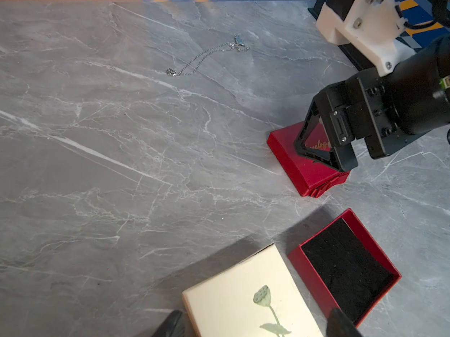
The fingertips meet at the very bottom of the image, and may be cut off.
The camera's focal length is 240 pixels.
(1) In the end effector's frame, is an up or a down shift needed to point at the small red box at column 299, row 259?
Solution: In the gripper's own frame, pointing straight at the small red box at column 299, row 259 requires the gripper to move down.
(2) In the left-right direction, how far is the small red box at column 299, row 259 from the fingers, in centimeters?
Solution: Roughly 4.2cm to the right for the small red box at column 299, row 259.
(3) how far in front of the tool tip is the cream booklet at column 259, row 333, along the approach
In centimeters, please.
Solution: 5.5cm forward.
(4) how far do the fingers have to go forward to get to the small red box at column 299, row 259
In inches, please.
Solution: I'd say 4.9in.
